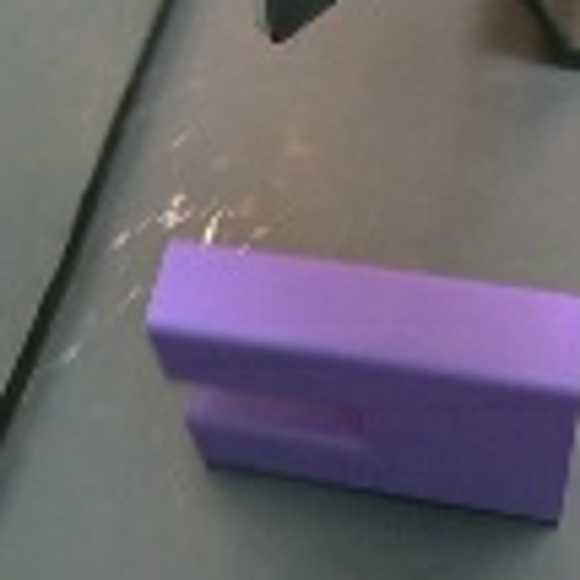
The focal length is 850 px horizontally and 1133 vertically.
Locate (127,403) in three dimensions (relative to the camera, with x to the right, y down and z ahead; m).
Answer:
(-0.046, 0.025, 0.256)

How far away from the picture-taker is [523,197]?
0.27 metres

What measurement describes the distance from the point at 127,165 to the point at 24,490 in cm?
9.1

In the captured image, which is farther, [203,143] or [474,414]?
[203,143]

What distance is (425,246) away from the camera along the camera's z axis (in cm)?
26.2

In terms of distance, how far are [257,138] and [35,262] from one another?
77mm

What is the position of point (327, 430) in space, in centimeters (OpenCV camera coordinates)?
(1.0, 2.7, 21.6)

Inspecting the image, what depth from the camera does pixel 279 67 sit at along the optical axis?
1.011 feet

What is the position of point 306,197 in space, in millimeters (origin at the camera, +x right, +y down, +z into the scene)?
(6, -22, 280)

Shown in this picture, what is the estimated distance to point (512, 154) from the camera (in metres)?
0.27

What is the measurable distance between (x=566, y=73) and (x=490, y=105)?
0.093 feet

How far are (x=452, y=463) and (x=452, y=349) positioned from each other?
0.106 feet

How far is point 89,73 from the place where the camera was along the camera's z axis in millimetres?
294

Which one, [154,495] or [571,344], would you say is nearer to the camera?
[571,344]

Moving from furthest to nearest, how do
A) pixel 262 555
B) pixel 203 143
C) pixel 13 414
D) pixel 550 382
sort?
pixel 203 143 > pixel 13 414 > pixel 262 555 > pixel 550 382

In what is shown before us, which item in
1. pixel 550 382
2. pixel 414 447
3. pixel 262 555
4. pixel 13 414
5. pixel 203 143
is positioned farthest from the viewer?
pixel 203 143

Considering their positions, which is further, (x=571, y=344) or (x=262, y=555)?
(x=262, y=555)

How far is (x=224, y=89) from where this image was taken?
0.31 metres

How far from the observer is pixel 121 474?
246 millimetres

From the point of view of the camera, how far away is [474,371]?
7.12 inches

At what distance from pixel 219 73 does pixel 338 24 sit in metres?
0.04

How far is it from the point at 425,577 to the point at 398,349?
56 mm

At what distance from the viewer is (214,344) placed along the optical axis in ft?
0.65
